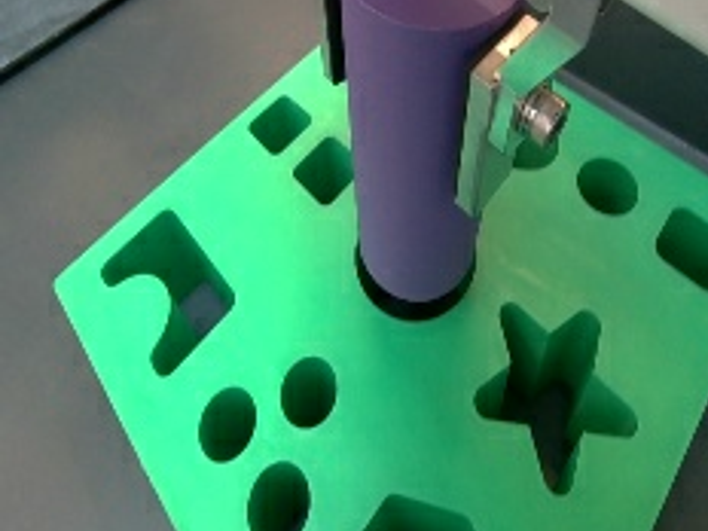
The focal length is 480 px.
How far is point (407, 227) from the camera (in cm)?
15.1
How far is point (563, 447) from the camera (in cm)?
21.2
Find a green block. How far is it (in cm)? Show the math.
Position in the image: (291, 431)
Endpoints: (116, 227), (673, 471)
Apparent size = √((673 - 116)² + (471 - 227)²) = 608 px
Real size ≈ 24.3 cm
Depth = focal length · real size / apparent size = 480 · 24.3 / 608 = 19.2 cm
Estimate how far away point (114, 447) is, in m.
0.230
